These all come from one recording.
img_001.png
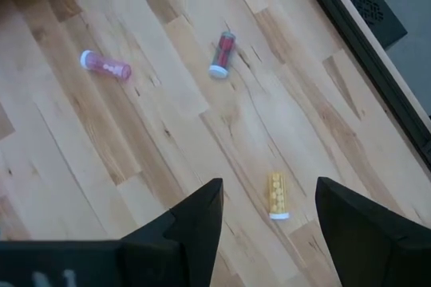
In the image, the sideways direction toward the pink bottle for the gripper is left.
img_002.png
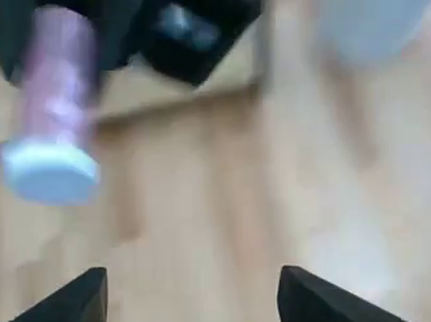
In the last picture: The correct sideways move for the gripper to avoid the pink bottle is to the right.
